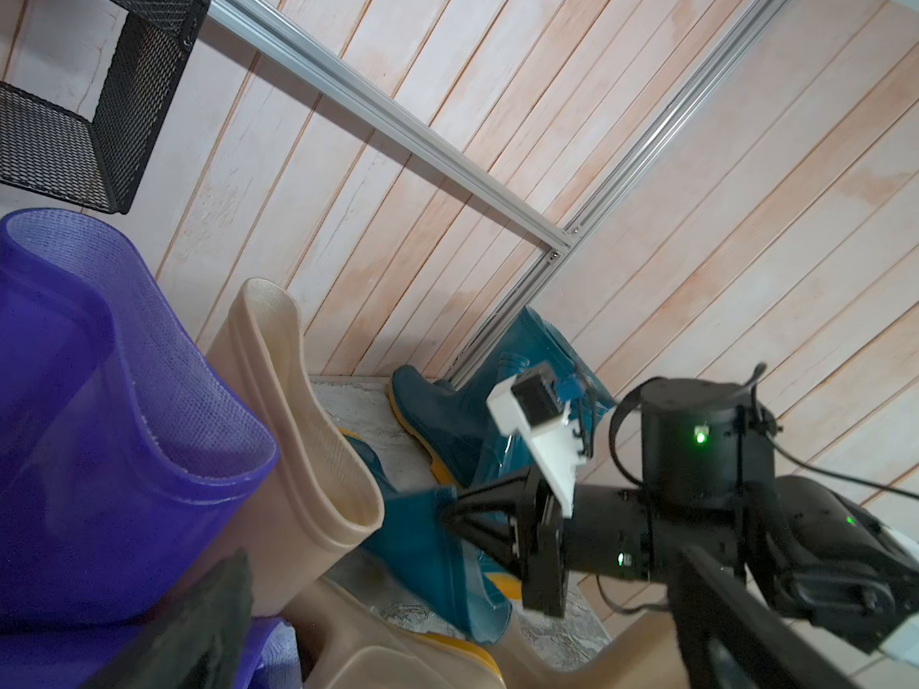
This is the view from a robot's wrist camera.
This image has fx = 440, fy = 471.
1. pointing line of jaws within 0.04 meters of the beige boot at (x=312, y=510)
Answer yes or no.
no
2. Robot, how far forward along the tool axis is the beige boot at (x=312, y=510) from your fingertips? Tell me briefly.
About 0.07 meters, forward only.
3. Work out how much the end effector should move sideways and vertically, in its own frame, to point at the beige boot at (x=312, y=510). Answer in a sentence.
Go 0.06 meters left and 0.07 meters down.
